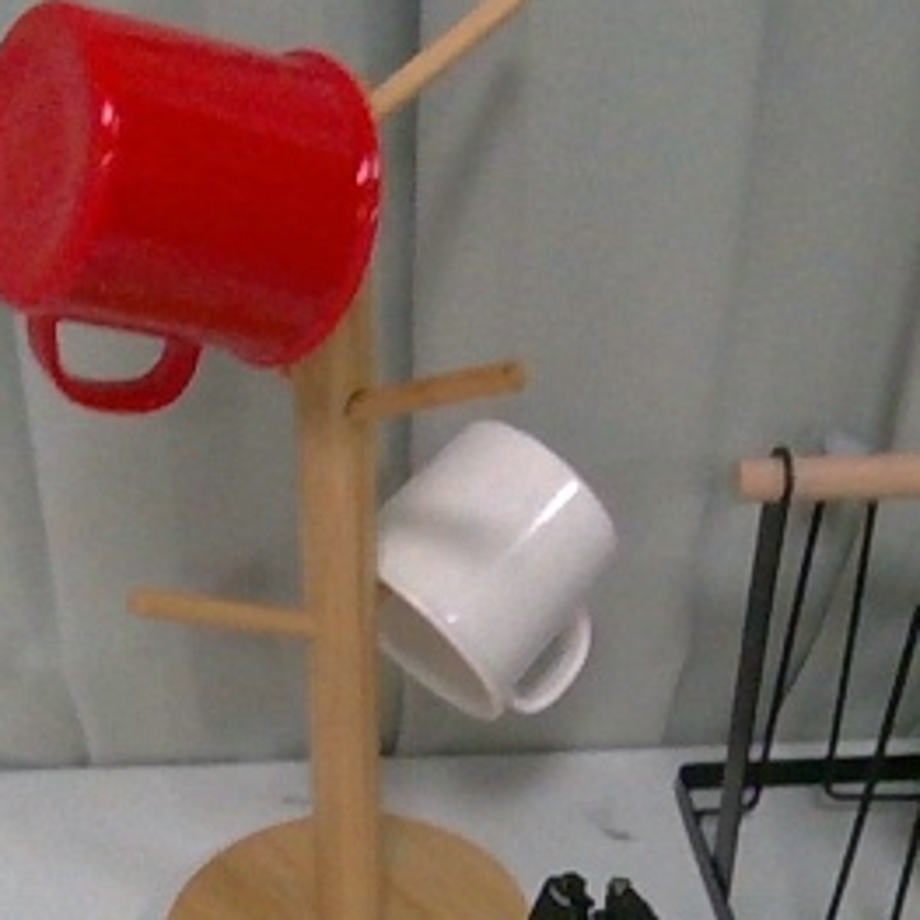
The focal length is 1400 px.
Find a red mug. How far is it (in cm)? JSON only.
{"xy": [173, 187], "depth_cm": 28.2}
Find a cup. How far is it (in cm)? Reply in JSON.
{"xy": [491, 536], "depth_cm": 41.2}
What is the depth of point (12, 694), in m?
0.53
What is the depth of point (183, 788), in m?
0.56
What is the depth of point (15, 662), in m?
0.52
